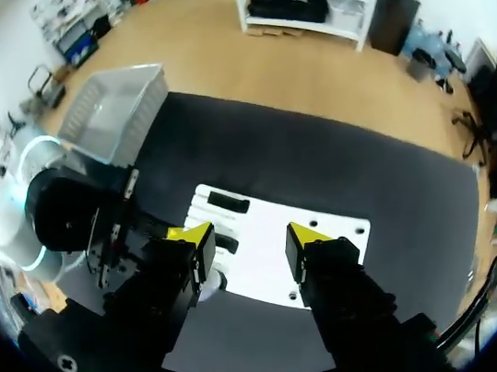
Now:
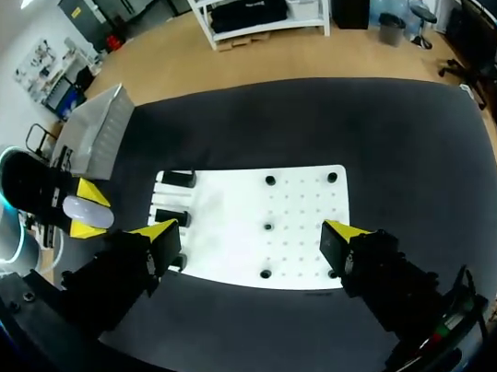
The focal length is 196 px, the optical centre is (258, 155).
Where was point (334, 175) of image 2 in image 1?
[362, 229]
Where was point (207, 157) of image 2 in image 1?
[251, 182]
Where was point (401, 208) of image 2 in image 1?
[397, 262]
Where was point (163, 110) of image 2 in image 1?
[205, 109]
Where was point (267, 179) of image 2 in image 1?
[310, 222]
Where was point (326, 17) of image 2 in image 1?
[363, 34]
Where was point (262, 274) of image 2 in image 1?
[290, 296]
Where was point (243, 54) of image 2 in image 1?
[272, 45]
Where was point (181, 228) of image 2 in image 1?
[218, 246]
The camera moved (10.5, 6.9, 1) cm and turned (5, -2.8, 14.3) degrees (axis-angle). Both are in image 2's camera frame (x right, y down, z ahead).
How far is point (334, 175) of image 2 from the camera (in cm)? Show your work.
In image 1: (362, 229)
Lens distortion: too large to triangulate
Estimated depth ≈ 22.9 cm
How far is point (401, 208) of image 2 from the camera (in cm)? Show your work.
In image 1: (397, 262)
Lens distortion: too large to triangulate
Estimated depth ≈ 20.0 cm
